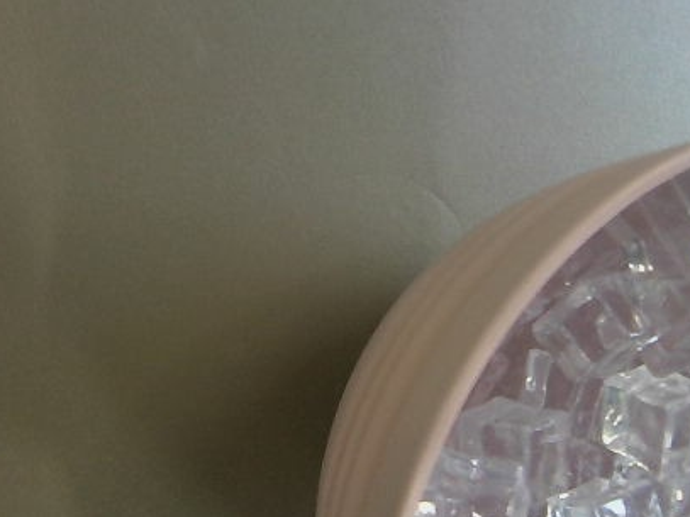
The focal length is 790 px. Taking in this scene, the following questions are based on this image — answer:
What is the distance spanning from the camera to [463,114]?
254 millimetres

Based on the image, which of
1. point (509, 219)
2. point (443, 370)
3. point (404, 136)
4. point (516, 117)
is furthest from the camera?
point (516, 117)

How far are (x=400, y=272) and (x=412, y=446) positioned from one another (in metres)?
0.115

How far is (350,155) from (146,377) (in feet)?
0.284

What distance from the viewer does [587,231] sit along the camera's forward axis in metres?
0.155

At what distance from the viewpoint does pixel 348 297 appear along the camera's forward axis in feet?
0.785

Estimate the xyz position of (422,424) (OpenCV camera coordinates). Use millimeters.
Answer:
(13, 29, 137)

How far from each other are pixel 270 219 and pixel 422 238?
0.176 ft

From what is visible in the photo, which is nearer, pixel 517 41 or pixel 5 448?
pixel 5 448

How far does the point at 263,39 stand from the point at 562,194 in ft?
0.298

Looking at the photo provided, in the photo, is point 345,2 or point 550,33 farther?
point 550,33

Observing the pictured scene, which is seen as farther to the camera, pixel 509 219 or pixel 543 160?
pixel 543 160

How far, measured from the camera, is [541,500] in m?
0.209

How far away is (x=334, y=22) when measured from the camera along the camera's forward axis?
0.744 ft

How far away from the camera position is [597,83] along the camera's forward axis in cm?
28.1

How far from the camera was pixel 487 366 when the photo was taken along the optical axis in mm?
209

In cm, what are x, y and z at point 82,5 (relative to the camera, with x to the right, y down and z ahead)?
(-6.5, -6.3, 19.1)

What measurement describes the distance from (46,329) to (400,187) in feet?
0.367

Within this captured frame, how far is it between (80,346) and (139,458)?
36 millimetres

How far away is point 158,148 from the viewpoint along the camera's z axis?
20.5 centimetres

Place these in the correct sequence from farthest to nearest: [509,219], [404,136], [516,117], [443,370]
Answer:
[516,117] → [404,136] → [509,219] → [443,370]

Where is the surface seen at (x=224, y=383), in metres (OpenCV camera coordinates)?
(-0.034, 0.035, 0.222)

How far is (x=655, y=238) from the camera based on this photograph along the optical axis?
212 millimetres
